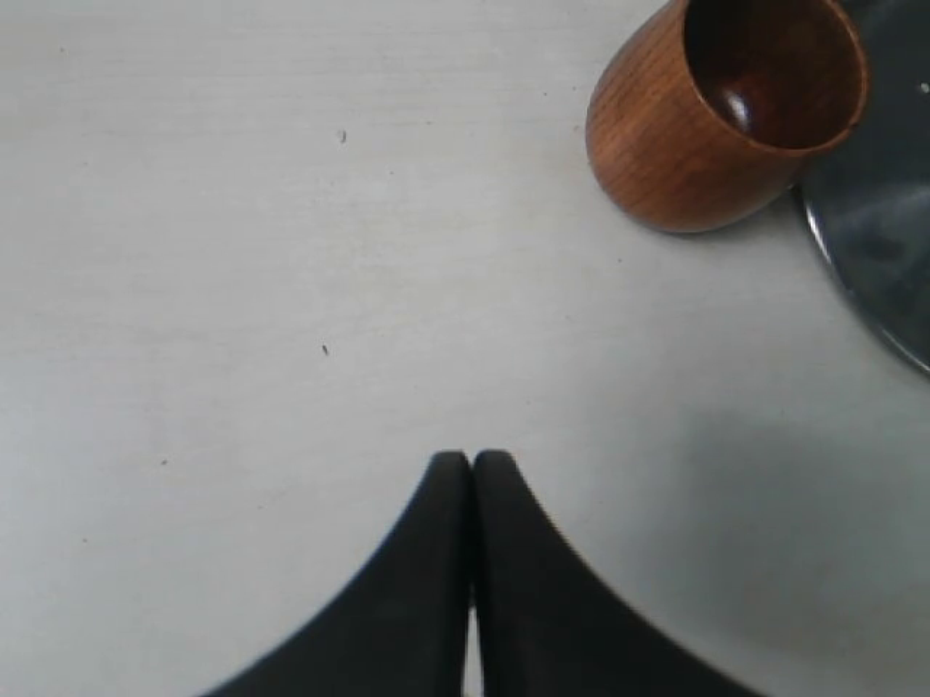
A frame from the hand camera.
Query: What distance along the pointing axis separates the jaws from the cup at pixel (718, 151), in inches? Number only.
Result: 4.6
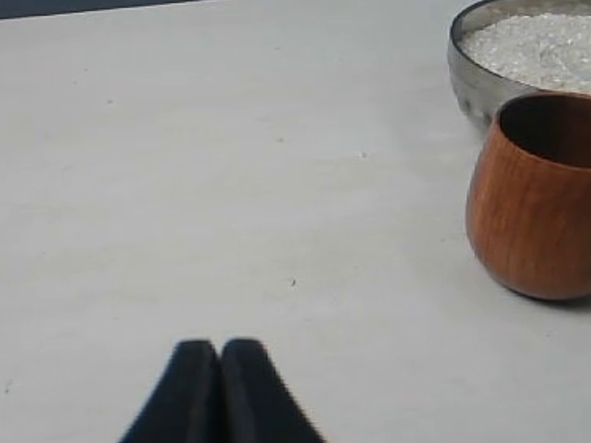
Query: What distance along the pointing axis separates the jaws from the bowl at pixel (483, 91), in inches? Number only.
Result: 12.1
